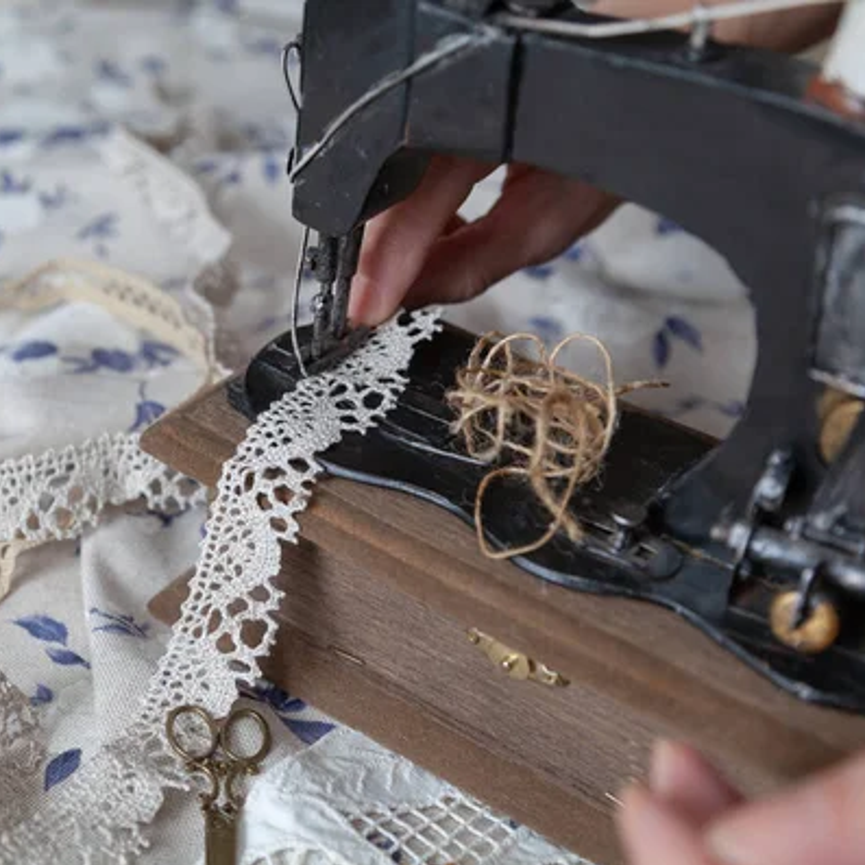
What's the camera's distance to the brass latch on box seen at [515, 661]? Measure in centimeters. 51.5 centimeters
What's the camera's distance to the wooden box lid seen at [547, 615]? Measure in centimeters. 49.3 centimeters
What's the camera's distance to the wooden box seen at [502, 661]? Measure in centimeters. 51.8 centimeters
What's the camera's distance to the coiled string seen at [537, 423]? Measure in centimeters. 51.2 centimeters
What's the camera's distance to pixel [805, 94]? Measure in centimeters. 46.1 centimeters
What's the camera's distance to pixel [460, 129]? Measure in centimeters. 50.4 centimeters
